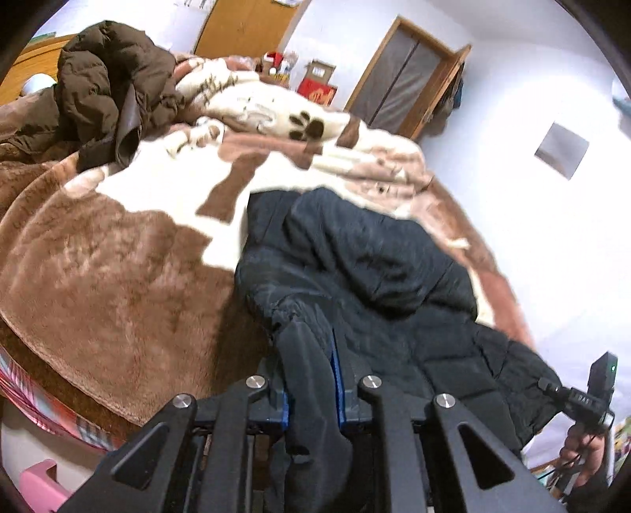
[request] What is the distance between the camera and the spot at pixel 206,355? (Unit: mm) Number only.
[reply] 223
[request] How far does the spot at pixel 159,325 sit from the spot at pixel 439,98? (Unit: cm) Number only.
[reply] 256.4
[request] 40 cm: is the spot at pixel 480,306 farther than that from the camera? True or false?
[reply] True
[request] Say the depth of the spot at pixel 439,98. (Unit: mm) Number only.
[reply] 1599
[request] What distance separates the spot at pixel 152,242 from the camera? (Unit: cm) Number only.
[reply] 30.0
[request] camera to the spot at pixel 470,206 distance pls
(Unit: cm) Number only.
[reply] 164.6
